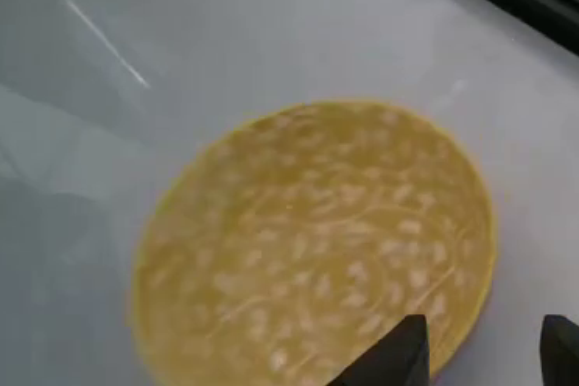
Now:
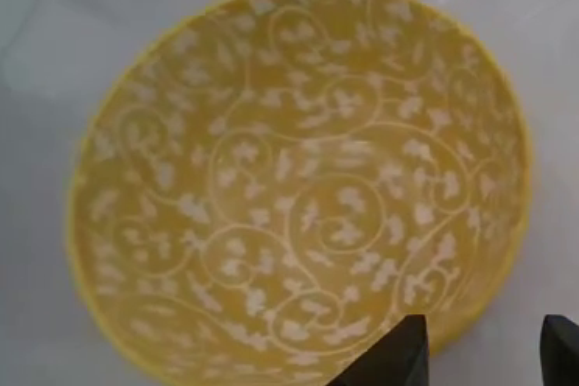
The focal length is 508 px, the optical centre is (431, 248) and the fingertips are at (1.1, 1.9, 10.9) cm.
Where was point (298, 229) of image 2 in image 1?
[312, 298]
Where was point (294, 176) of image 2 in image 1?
[309, 255]
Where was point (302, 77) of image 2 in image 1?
[314, 174]
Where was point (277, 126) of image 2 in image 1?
[295, 215]
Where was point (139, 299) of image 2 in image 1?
[185, 359]
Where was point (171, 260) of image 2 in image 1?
[209, 327]
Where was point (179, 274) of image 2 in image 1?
[215, 339]
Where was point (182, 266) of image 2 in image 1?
[218, 333]
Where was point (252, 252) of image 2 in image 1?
[274, 320]
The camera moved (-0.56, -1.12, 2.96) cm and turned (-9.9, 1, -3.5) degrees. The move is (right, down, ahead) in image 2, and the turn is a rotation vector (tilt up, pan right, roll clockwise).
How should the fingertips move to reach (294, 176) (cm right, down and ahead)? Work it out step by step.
Same point in image 1: (309, 255)
Lens distortion: small
Without the rotation = (309, 255) rotated by (9.9, -1, 3.5) degrees = (300, 158)
Shift in y = 158 − 176 = -18 px
Pixels from centre = 158 − 248 = -90 px
Depth = (focal length × move down − pixels from centre × move ahead) / shift = (508 × (-1.12) − (-90) × 2.96) / (-18) = (-568.96 − (-266.4)) / (-18) = -302.56 / (-18) = 16.8 cm
Right of the camera = (x − centre x) × depth / focal length = (294 − 431) × 16.8 / 508 = -4.5 cm
Down from the camera = (y − centre y) × depth / focal length = (176 − 248) × 16.8 / 508 = -2.4 cm
From the fingertips = (right, down, depth) − fingertips = (-4.5, -2.4, 16.8) − (1.1, 1.9, 10.9) = (-5.6, -4.3, 5.9) cm
If I closed now, would that point be between the fingertips? no
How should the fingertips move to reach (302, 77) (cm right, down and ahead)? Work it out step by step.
Same point in image 1: (314, 174)
Lens distortion: small
Without the rotation = (314, 174) rotated by (9.9, -1, 3.5) degrees = (307, 73)
Shift in x = 307 − 302 = 5 px, too small to triangulate
Estimated depth ≈ 16.4 cm
Right of the camera = (x − centre x) × depth / focal length = (302 − 431) × 16.4 / 508 = -4.2 cm
Down from the camera = (y − centre y) × depth / focal length = (77 − 248) × 16.4 / 508 = -5.5 cm
From the fingertips = (right, down, depth) − fingertips = (-4.2, -5.5, 16.4) − (1.1, 1.9, 10.9) = (-5.3, -7.4, 5.5) cm
If I closed now, would that point be between the fingertips? no
